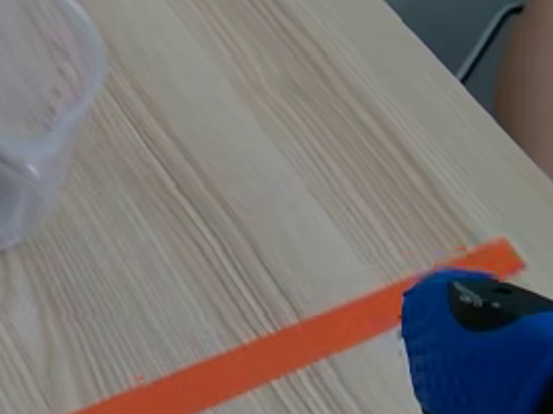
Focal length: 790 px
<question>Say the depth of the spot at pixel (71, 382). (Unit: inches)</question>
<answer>11.8</answer>
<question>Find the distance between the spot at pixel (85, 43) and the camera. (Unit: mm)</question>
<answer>300</answer>
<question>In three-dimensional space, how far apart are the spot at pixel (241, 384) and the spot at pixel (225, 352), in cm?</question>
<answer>1.6</answer>
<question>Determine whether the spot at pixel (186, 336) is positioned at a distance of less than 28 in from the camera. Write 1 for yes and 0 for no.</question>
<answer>1</answer>
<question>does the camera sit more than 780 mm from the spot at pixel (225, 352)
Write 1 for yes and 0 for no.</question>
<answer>0</answer>
